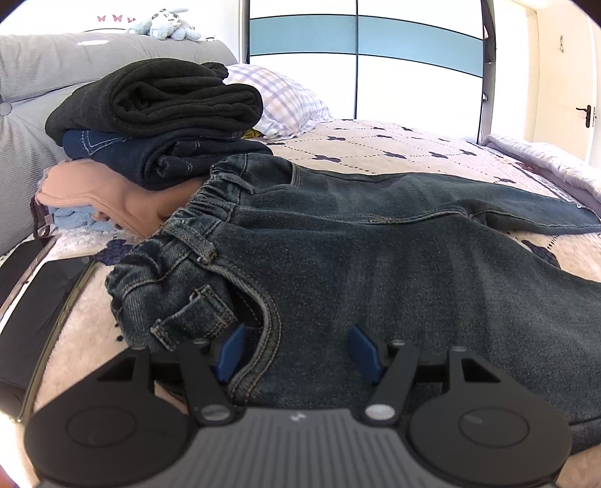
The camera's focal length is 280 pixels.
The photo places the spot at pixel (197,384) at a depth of 7.0 cm.
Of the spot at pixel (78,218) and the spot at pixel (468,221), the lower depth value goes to the spot at pixel (468,221).
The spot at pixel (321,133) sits 87.0 cm from the camera.
